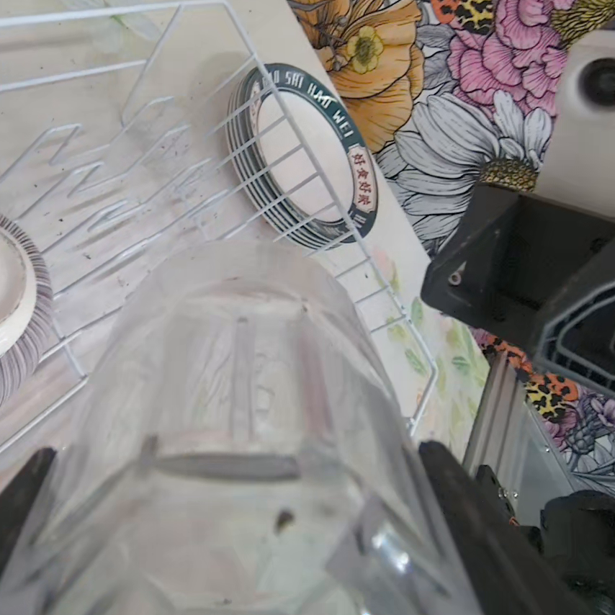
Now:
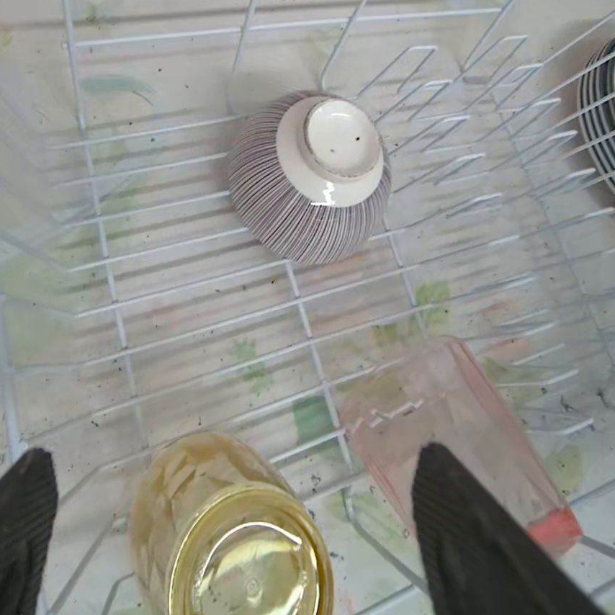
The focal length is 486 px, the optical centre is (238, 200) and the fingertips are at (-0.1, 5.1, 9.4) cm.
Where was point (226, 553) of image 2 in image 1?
out of view
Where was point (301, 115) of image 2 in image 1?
out of view
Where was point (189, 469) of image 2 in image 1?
out of view
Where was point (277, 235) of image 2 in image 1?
out of view
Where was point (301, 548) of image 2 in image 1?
out of view
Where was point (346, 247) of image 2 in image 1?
[6, 398]
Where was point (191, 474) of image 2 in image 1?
out of view
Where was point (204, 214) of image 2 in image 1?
out of view
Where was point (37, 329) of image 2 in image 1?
out of view
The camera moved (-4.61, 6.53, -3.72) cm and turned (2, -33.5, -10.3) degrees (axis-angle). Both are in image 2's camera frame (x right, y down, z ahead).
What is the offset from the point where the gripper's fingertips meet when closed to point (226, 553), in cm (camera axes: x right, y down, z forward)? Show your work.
Match in image 1: out of view, so can't triangulate
Depth by eye ≈ 17.6 cm
Right of the camera ≈ -0.4 cm
Down from the camera ≈ 12.0 cm
From the fingertips = (right, down, depth) - fingertips = (-0.4, 12.0, 17.6) - (-0.1, 5.1, 9.4) = (-0.3, 6.9, 8.2) cm
Would the fingertips close on that exact spot? no
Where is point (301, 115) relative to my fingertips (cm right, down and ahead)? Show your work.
Match in image 1: out of view, so can't triangulate
Depth by eye ≈ 29.7 cm
Right of the camera ≈ 3.8 cm
Down from the camera ≈ -4.9 cm
From the fingertips = (right, down, depth) - fingertips = (3.8, -4.9, 29.7) - (-0.1, 5.1, 9.4) = (3.9, -10.0, 20.3) cm
Would the fingertips close on that exact spot? no
